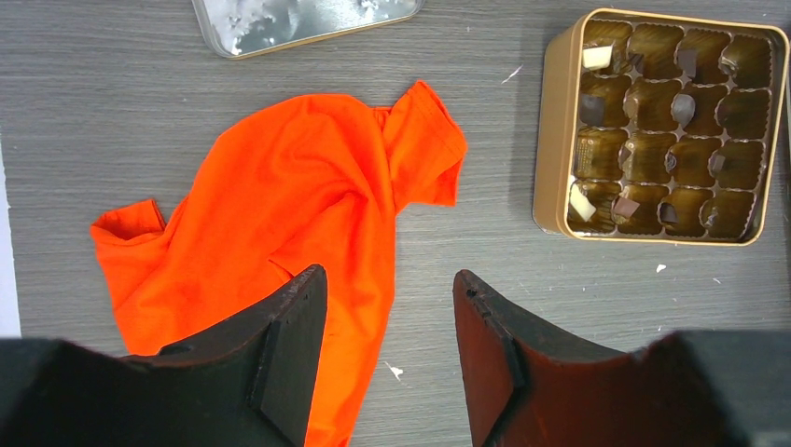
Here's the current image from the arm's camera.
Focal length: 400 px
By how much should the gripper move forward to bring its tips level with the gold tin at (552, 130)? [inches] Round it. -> Looks like 8 inches.
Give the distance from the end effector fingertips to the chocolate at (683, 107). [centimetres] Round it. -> About 34 centimetres straight-line.
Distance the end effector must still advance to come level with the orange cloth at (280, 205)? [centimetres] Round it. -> About 15 centimetres.
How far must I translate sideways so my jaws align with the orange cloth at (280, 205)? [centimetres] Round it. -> I'd say 9 centimetres to the left.
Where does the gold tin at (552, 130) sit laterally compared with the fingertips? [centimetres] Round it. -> Approximately 14 centimetres to the right.
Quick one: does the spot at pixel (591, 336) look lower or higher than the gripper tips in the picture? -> The spot at pixel (591, 336) is lower in the picture.
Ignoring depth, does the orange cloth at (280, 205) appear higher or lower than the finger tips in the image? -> The orange cloth at (280, 205) is higher in the image.
